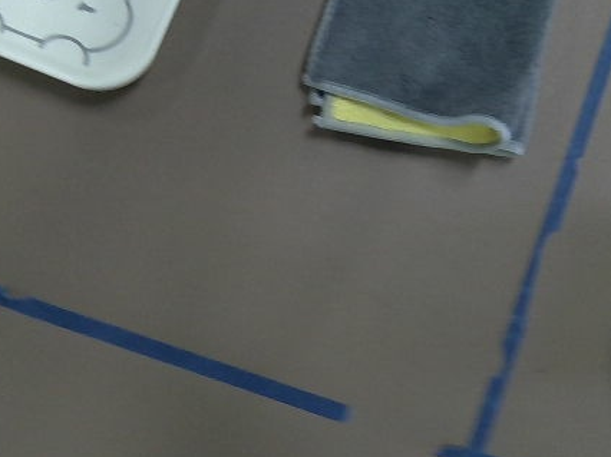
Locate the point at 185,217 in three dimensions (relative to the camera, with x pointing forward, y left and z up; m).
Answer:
(0.360, 0.065, 0.006)

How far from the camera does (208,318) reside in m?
0.36

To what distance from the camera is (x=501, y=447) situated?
0.36 meters

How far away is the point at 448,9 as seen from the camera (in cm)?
36.4

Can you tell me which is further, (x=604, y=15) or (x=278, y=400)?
(x=604, y=15)

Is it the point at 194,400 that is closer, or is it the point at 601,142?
the point at 194,400

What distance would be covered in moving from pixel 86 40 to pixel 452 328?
256 mm

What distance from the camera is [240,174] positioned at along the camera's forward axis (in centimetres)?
36.4

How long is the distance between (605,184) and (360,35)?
0.16 metres

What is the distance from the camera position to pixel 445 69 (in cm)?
36.0

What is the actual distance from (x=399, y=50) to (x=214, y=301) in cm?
16.9

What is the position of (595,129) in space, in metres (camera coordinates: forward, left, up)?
(0.378, -0.165, 0.056)

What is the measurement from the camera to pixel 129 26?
1.194ft

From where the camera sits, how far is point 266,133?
36.6cm

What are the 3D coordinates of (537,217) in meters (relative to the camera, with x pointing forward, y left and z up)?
(0.372, -0.130, 0.006)

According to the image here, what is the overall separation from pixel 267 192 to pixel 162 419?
133 millimetres

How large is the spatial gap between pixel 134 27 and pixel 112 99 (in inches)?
1.64

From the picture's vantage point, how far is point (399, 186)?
14.52 inches

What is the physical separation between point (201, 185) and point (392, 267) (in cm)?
11.4

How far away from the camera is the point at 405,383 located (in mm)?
361
